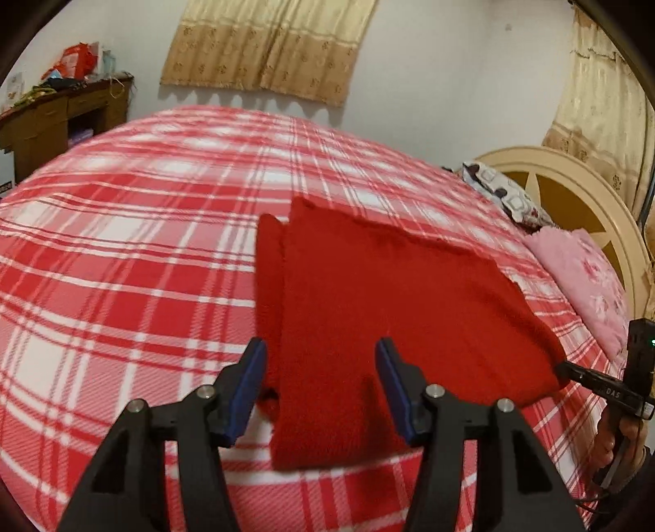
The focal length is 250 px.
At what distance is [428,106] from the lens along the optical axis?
167.1 centimetres

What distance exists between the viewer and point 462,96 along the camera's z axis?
1513 millimetres

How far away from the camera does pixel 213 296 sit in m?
0.18

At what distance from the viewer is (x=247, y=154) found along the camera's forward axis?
0.43 meters

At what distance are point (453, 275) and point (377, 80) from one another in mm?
2053

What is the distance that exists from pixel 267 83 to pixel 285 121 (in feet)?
3.16

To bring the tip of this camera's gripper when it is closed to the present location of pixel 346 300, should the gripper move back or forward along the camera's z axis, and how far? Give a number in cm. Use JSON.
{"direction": "forward", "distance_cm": 5.5}

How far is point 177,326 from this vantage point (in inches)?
5.95

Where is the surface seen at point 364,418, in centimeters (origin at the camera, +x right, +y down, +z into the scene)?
(2.4, 7.7, 12.2)

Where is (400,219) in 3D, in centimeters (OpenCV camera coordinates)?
(13.7, -10.1, 39.9)

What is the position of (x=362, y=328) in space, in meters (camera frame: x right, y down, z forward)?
(0.030, 0.034, 0.171)

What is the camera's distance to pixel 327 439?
0.11 m

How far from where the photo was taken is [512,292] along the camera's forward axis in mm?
299

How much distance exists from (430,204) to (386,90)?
1.77 metres

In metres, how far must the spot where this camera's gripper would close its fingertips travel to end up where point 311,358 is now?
0.01

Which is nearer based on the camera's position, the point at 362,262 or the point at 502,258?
the point at 362,262

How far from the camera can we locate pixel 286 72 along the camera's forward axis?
4.556 feet

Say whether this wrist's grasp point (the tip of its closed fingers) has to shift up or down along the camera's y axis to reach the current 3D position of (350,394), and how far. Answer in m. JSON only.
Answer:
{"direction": "down", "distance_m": 0.030}

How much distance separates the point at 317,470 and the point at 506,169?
1804 mm

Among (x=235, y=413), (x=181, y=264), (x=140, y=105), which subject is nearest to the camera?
(x=235, y=413)

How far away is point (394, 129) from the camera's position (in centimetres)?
182.9

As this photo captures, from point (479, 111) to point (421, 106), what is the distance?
529mm

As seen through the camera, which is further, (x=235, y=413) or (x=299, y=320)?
(x=299, y=320)

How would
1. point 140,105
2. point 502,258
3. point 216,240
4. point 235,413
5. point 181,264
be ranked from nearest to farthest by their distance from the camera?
point 235,413, point 181,264, point 216,240, point 502,258, point 140,105

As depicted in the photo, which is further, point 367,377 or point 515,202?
point 515,202

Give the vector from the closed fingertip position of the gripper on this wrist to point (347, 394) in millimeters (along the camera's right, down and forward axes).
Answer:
(16, 30, -1)

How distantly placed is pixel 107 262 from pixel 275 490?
21.9 centimetres
